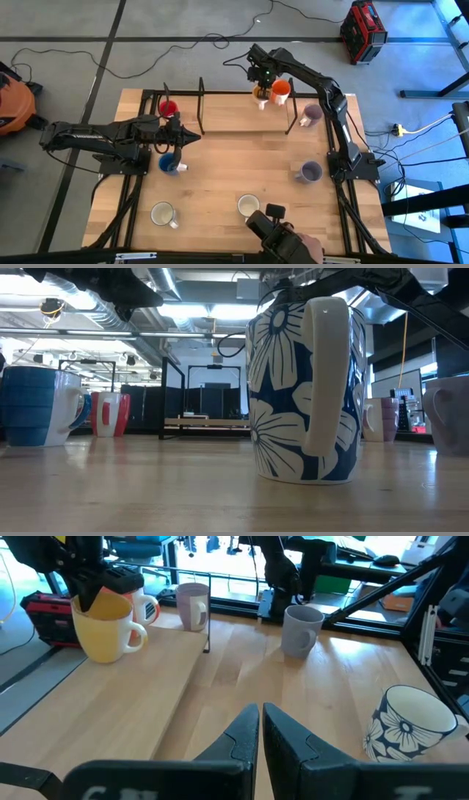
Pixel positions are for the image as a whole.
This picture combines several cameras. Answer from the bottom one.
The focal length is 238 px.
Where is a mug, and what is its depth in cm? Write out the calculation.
Position in the image: (106, 628)
Edges: (78, 637), (132, 611)
Size in the image = √((132 − 78)² + (637 − 611)²) = 60 px
True size ≈ 9.6 cm
Distance from the camera = focal length × true size / size in the image = 238 × 9.6 / 60 = 38.1 cm
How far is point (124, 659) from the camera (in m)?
0.444
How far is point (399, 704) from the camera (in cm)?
33.4
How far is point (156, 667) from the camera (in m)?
0.437
